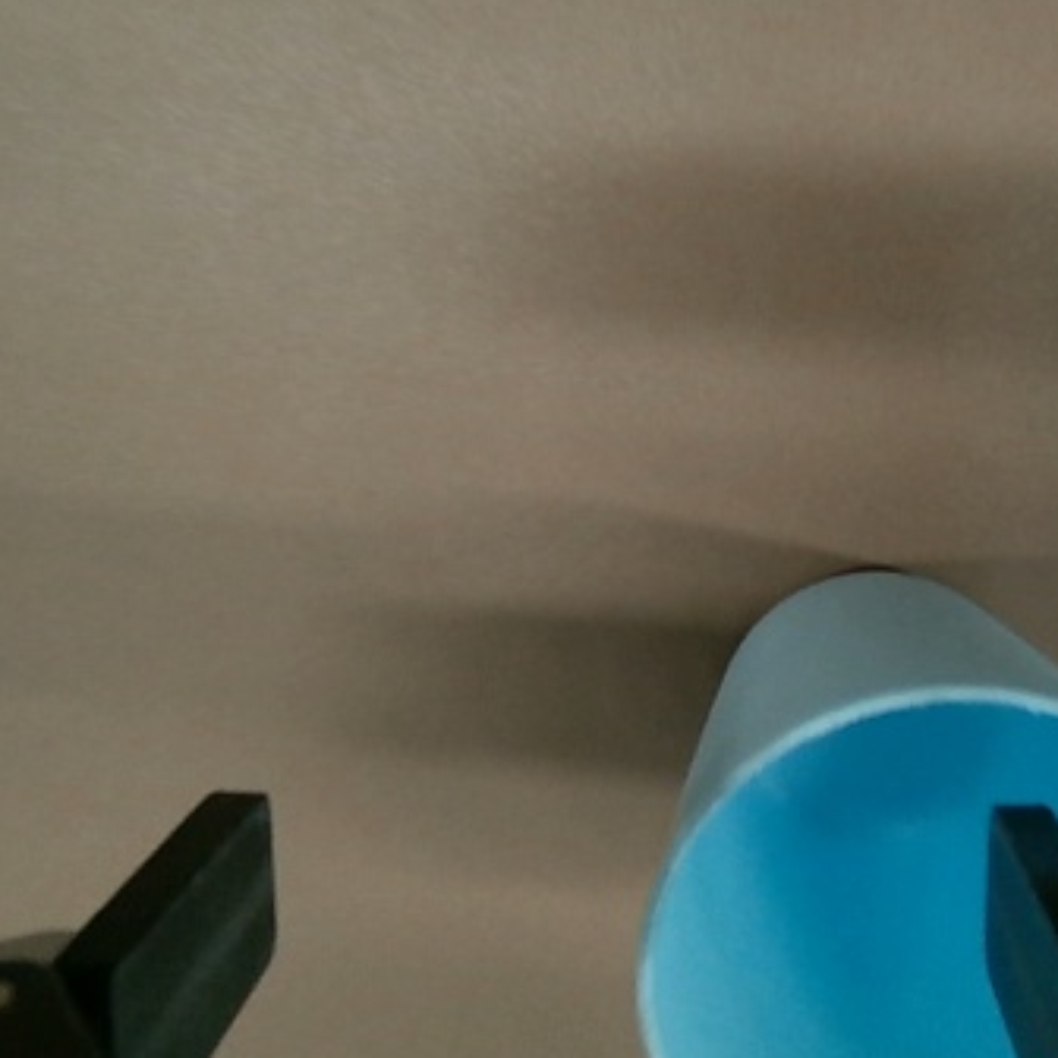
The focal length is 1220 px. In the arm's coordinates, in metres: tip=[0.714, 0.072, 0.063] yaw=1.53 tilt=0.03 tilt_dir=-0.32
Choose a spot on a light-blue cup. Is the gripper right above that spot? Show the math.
Light-blue cup: at (813, 996)
Going straight down, the gripper lands at: (657, 687)
Gap right in the image ~ 0.025 m
Gap up in the image ~ -0.035 m
Image right, in the arm's axes = (cos(yaw), sin(yaw)) = (cos(1.53), sin(1.53)) = (0.041, 0.999)
Image up, in the arm's axes = (-sin(yaw), cos(yaw)) = (-0.999, 0.041)
Move = gap right * image right + gap up * image up = 0.025 * (0.041, 0.999) + (-0.035) * (-0.999, 0.041) = (0.036, 0.024) m
New position = tip + move = (0.714, 0.072) + (0.036, 0.024) = (0.750, 0.096) m
Length of the move = sqrt(0.036**2 + 0.024**2) = 0.043 m
Lined up (within 0.02 m)? 0.043 >= 0.02, so no
